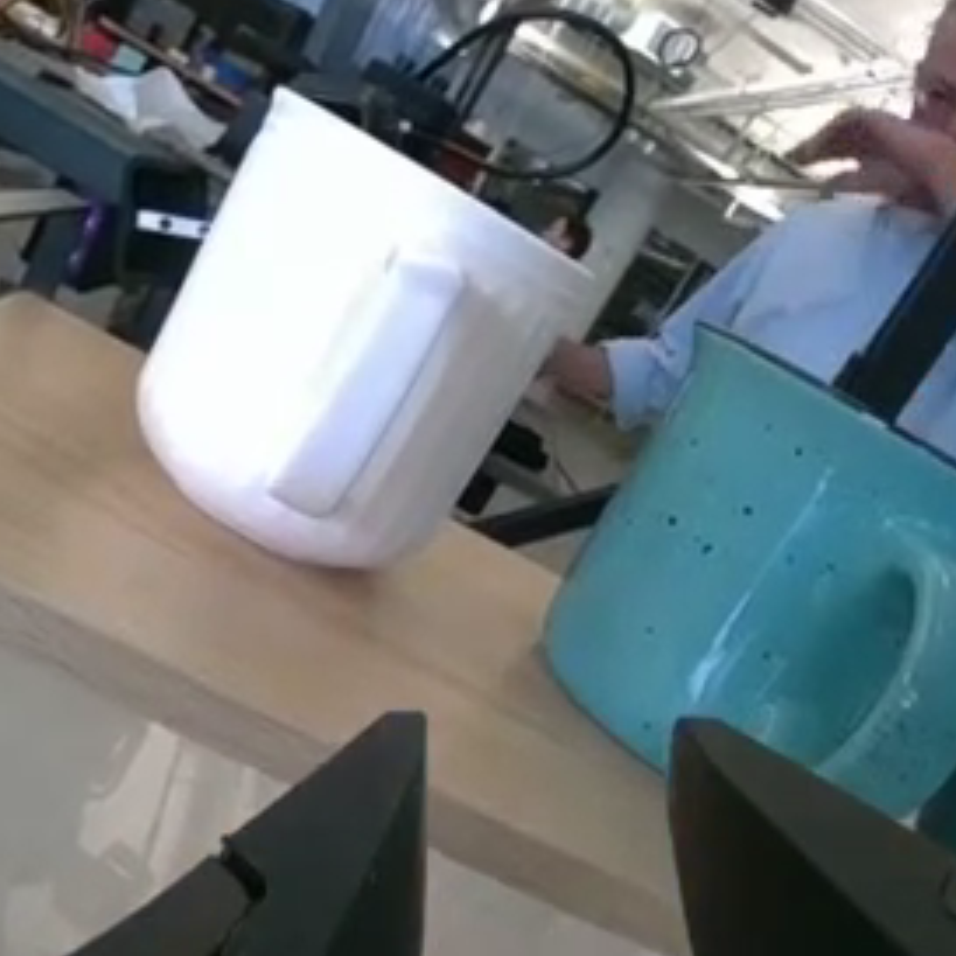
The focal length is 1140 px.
**Where along the depth axis is the white mug near (355, 323), counting from the camera (centimeters)?**
23.4 centimeters

**Depth estimate for the table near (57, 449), please. Answer in centimeters.**
25.7 centimeters

**What is the depth value of the teal mug near (810, 607) (centimeters)?**
25.3 centimeters

**The white mug near (355, 323) width (centimeters)?**
8.0 centimeters

